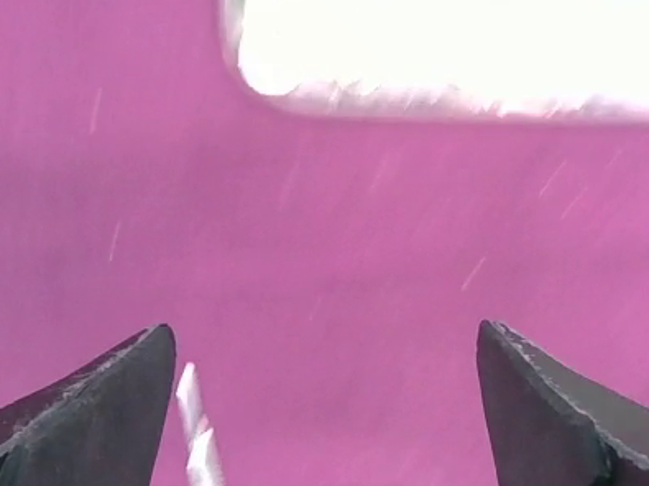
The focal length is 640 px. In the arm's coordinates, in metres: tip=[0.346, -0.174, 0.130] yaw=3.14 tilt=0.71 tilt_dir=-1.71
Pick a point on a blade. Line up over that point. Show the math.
Blade: at (204, 460)
Where the gripper would land: (303, 246)
Error right in the image ≈ -0.044 m
Error up in the image ≈ -0.092 m
Image right, in the arm's axes = (cos(yaw), sin(yaw)) = (cos(3.14), sin(3.14)) = (-1.000, 0.002)
Image up, in the arm's axes = (-sin(yaw), cos(yaw)) = (-0.002, -1.000)
Move = error right × image right + error up × image up = -0.044 × (-1.000, 0.002) + (-0.092) × (-0.002, -1.000) = (0.044, 0.092) m
New position = tip + move = (0.346, -0.174) + (0.044, 0.092) = (0.390, -0.082) m
Distance to move = √(0.044² + 0.092²) = 0.102 m
Lined up already (within 0.02 m)? 0.102 ≥ 0.02, so no
